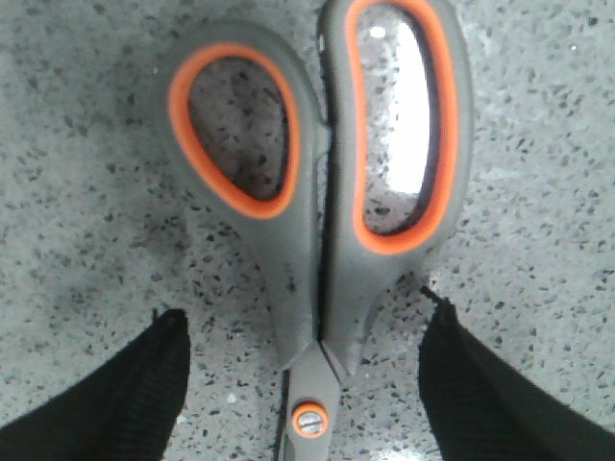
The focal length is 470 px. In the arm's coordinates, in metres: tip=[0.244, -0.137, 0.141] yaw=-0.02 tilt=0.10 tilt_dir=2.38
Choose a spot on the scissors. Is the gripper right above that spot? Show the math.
Scissors: at (323, 288)
Spot straight below the gripper: (309, 319)
Offset right in the image ≈ 0.003 m
Offset up in the image ≈ 0.008 m
Image right, in the arm's axes = (cos(yaw), sin(yaw)) = (cos(-0.02), sin(-0.02)) = (1.000, -0.020)
Image up, in the arm's axes = (-sin(yaw), cos(yaw)) = (0.020, 1.000)
Move = offset right · image right + offset up · image up = 0.003 · (1.000, -0.020) + 0.008 · (0.020, 1.000) = (0.003, 0.008) m
Goal = tip + move = (0.244, -0.137) + (0.003, 0.008) = (0.247, -0.129) m
Distance to move = √(0.003² + 0.008²) = 0.009 m
Lined up (within 0.02 m)? 0.009 < 0.02, so yes
